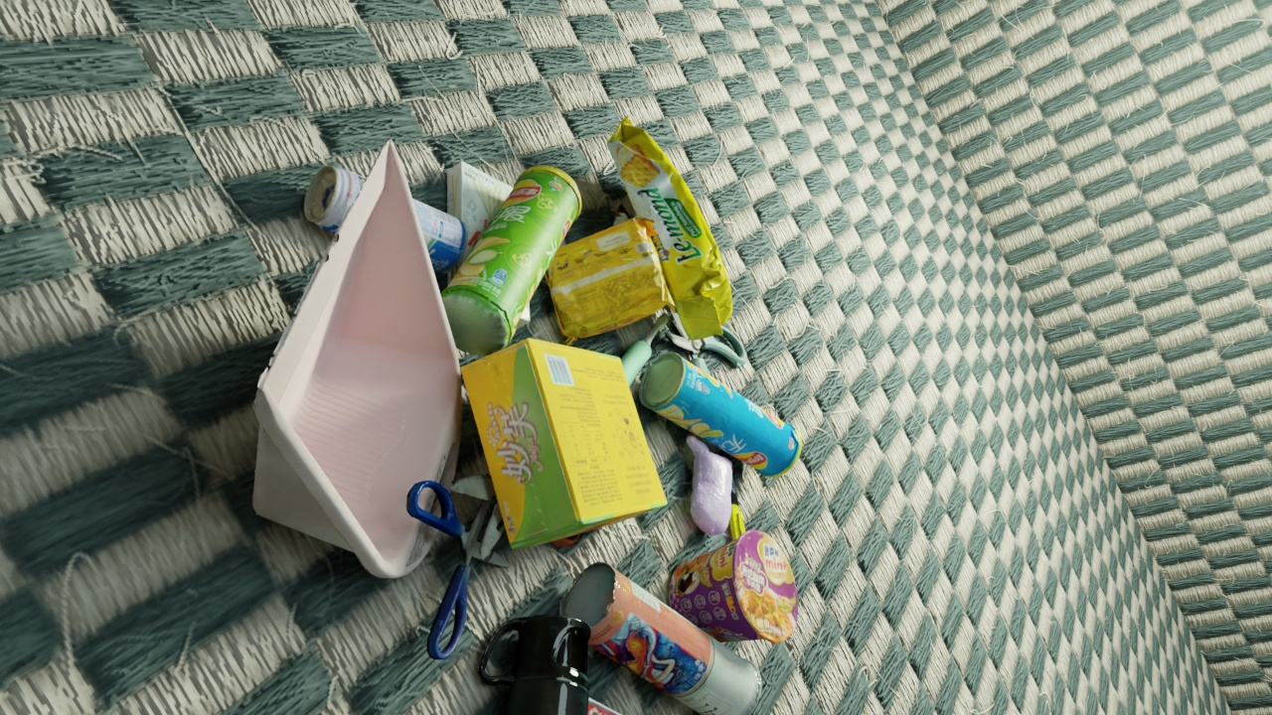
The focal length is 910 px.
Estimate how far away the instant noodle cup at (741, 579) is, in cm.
93.2
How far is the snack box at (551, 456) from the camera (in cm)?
81.0
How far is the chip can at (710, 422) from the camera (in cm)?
106.0
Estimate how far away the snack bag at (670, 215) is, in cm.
105.9
